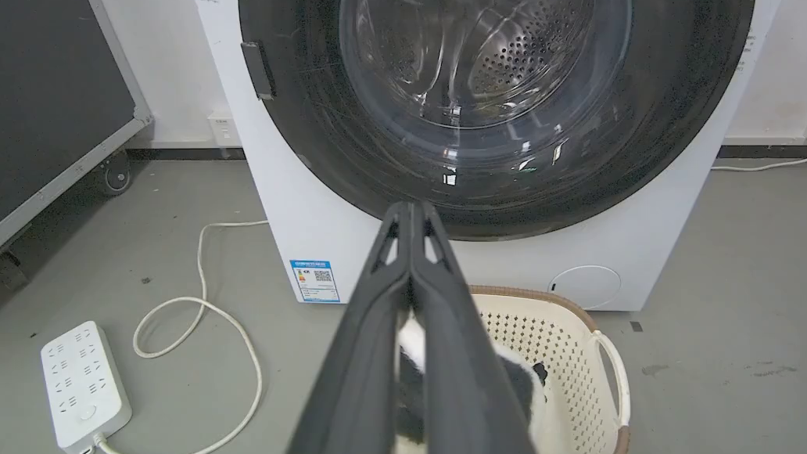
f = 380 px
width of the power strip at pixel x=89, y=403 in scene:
11.0 cm
